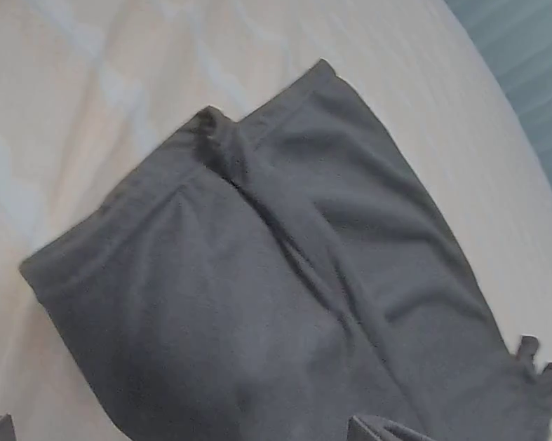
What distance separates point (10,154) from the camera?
0.118 m.
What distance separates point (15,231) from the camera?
0.111 m.
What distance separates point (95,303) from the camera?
0.118 m.
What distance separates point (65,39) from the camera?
0.152 m.
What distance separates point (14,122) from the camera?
0.123 m.
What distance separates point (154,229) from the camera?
0.144 m.
